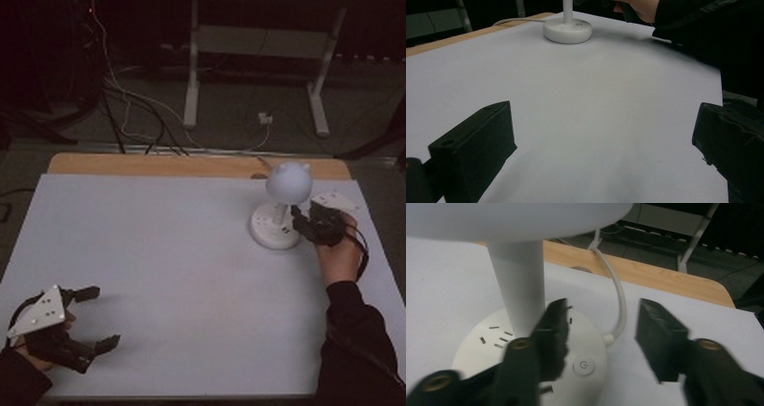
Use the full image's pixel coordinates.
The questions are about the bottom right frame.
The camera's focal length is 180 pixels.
Query: Nearer to camera: the round power button at (x=583, y=365), or the spot at pixel (x=573, y=277)?
Result: the round power button at (x=583, y=365)
Query: Quick one: depth of the spot at pixel (x=457, y=321) in inches?
Result: 7.5 inches
Query: How far from the round power button at (x=583, y=365) is the spot at pixel (x=459, y=340) in inches?
Result: 4.9 inches
Query: How far into the scene is the spot at pixel (x=525, y=313), counting from the camera in inches?
Result: 3.9 inches
Query: What's the range from the camera to the spot at pixel (x=703, y=271) in inches?
Result: 64.0 inches
Query: camera to the spot at pixel (x=459, y=340) distance pls
Answer in inches.
Result: 6.9 inches
Query: Can you see whether the spot at pixel (x=743, y=259) or the spot at pixel (x=691, y=250) is farther from the camera?
Result: the spot at pixel (x=743, y=259)
